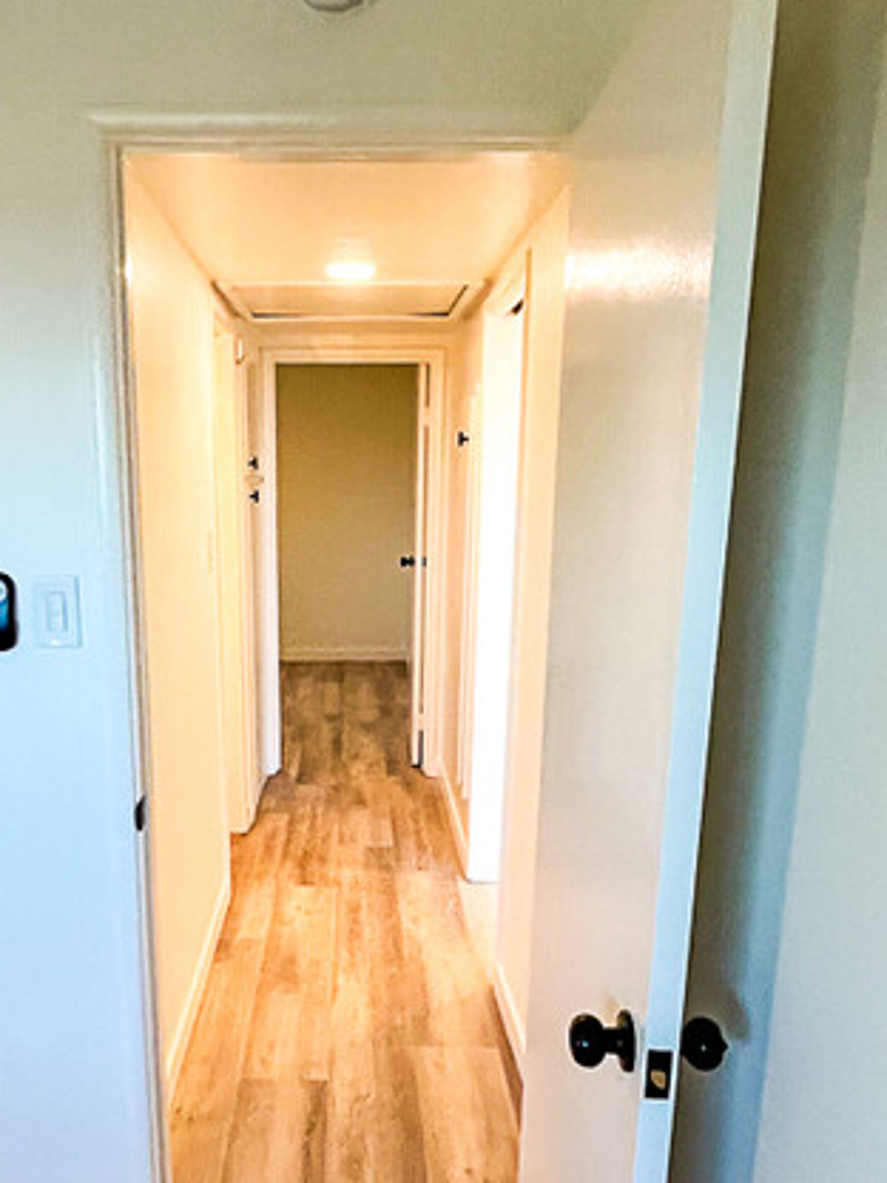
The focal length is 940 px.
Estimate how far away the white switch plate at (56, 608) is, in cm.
163.4
